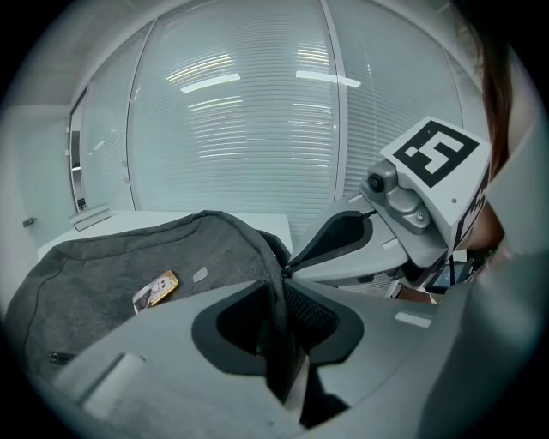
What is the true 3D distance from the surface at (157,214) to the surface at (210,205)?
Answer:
About 28.4 cm.
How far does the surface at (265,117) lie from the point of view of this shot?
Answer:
About 43.6 cm.
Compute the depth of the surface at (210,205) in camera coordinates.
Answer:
About 57.1 cm.
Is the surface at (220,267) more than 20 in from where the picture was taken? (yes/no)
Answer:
No.
